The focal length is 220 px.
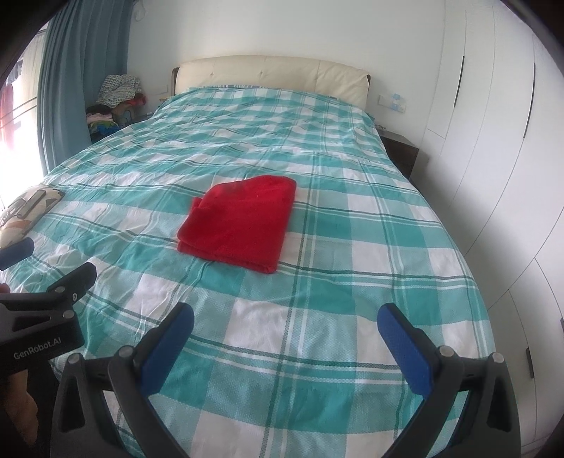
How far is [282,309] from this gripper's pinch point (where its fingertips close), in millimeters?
177

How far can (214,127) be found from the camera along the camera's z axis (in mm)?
975

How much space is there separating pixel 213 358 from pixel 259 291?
121mm

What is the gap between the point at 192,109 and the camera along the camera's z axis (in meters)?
1.244

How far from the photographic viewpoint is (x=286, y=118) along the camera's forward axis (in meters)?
1.153

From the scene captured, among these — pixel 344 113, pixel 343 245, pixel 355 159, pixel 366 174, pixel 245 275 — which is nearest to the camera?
pixel 245 275

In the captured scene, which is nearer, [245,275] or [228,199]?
[245,275]

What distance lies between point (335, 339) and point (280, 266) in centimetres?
15.3

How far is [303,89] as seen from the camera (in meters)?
1.326

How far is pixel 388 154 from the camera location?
4.590ft

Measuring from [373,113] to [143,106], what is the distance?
2.347m

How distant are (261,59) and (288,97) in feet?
1.569

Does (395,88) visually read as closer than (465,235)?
No

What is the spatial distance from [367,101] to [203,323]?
1951 mm

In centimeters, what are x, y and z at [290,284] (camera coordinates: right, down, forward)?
(1.0, 6.5, 33.5)

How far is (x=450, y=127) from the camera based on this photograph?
3.653ft

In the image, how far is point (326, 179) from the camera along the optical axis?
0.590 meters

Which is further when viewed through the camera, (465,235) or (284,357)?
(465,235)

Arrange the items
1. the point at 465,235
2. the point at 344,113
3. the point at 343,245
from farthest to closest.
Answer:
1. the point at 344,113
2. the point at 465,235
3. the point at 343,245

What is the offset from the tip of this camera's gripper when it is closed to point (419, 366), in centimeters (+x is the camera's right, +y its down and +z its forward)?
(5.2, 1.2, -6.6)

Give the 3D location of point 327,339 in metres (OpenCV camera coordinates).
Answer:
(0.057, 0.129, 0.265)

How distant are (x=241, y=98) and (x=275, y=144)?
80.3 cm

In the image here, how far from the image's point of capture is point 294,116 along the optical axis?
3.872 ft

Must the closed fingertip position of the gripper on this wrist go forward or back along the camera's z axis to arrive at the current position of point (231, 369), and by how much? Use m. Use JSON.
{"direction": "forward", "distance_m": 0.100}

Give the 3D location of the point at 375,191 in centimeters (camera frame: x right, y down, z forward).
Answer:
(25.1, -13.9, 54.7)

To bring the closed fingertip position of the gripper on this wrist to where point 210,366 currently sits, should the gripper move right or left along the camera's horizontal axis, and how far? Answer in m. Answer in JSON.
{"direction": "left", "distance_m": 0.093}

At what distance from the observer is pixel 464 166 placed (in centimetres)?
100.2
